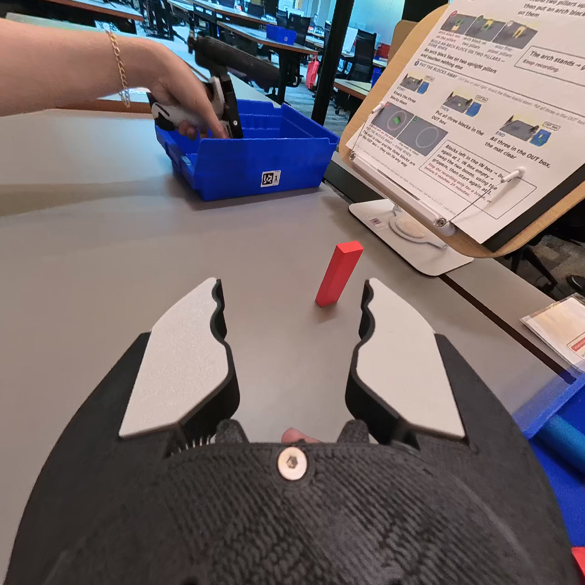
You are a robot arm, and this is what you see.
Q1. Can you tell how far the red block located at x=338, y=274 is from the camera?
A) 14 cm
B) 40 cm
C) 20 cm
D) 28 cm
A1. D

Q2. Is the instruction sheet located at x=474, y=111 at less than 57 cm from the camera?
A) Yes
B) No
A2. A

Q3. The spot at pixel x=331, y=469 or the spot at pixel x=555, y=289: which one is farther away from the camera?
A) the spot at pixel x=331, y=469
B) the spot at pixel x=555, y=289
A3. B

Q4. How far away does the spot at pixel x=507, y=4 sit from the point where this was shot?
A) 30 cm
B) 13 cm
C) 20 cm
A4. A

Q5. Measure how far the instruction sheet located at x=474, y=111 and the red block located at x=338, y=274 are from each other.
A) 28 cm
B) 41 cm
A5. A

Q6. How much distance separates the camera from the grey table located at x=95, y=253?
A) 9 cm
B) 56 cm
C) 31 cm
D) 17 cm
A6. C

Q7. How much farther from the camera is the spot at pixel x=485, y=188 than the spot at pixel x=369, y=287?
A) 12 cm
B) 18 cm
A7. B

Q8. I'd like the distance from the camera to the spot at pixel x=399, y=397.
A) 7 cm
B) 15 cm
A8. A

